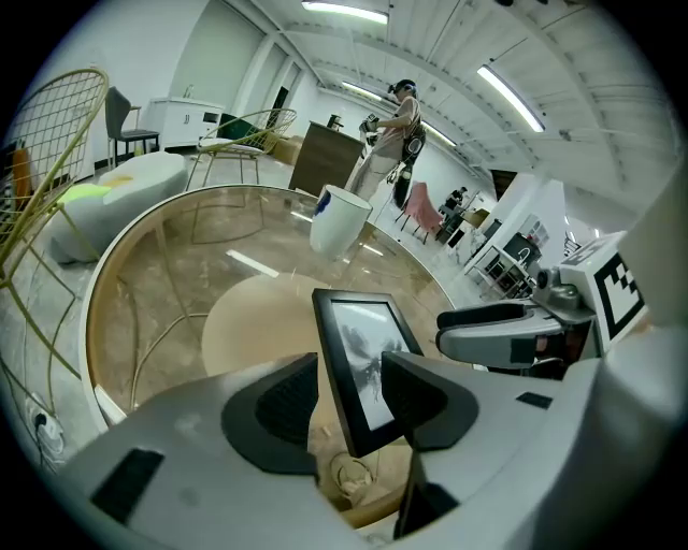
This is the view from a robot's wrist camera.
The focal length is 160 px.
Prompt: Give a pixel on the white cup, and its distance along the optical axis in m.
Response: column 340, row 218, 0.20 m

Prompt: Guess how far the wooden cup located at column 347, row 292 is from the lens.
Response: Wooden cup not visible

